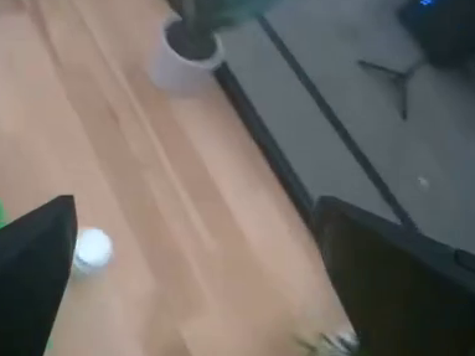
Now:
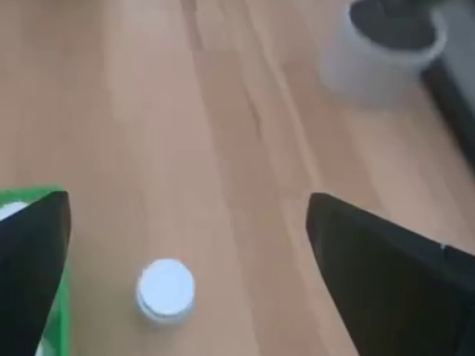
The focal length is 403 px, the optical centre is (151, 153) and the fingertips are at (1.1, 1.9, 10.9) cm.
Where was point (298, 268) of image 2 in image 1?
[167, 222]
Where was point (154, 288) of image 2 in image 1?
[87, 250]
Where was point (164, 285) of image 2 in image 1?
[93, 247]
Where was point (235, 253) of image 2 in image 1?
[124, 216]
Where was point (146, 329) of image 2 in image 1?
[77, 281]
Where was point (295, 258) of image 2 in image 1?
[163, 214]
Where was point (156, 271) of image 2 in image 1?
[86, 238]
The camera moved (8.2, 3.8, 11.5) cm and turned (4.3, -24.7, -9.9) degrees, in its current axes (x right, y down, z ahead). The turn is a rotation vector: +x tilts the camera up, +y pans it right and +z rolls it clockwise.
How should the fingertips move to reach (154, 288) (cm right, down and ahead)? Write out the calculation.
In image 1: (87, 250)
Lens distortion: small
Without the rotation = (87, 250) rotated by (-4.3, 24.7, 9.9) degrees = (244, 287)
Disparity in x = 244 - 154 = 90 px
Pixels from centre = 244 - 151 = 93 px
Depth = (focal length * move right - pixels from centre * move ahead) / disparity = (403 * 8.2 - 93 * 11.5) / 90 = (3304.6 - 1069.5) / 90 = 2235.1 / 90 = 24.8 cm
Right of the camera = (x - centre x) * depth / focal length = (154 - 151) * 24.8 / 403 = 0.2 cm
Down from the camera = (y - centre y) * depth / focal length = (288 - 153) * 24.8 / 403 = 8.3 cm
From the fingertips = (right, down, depth) - fingertips = (0.2, 8.3, 24.8) - (1.1, 1.9, 10.9) = (-0.9, 6.4, 13.9) cm
Is that point where the fingertips would close? no
